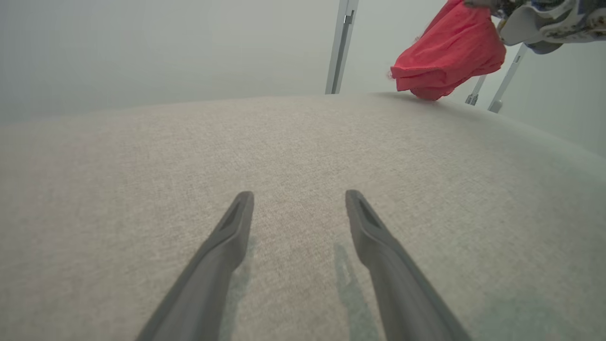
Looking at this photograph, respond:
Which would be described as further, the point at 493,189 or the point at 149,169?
the point at 493,189

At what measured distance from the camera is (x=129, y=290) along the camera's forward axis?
0.293 ft

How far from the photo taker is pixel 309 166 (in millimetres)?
175

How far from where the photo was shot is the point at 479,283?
0.116 meters

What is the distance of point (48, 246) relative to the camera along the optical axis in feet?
0.321

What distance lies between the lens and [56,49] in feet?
1.283

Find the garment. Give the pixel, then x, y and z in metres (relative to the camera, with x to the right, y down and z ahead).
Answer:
(446, 52), at (0.218, -0.197, 0.345)

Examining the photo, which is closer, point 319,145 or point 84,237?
point 84,237

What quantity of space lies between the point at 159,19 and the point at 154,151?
44.4 centimetres

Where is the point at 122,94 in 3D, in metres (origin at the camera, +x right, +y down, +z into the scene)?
(-0.385, -0.186, 0.483)

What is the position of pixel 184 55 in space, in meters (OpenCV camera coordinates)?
(-0.259, -0.278, 0.502)

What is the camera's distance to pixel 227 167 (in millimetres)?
162

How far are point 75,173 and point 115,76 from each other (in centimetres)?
45.3

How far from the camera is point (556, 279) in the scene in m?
0.126

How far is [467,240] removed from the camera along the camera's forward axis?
13.7 centimetres

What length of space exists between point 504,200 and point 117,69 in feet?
2.128

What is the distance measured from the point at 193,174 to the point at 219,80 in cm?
50.2
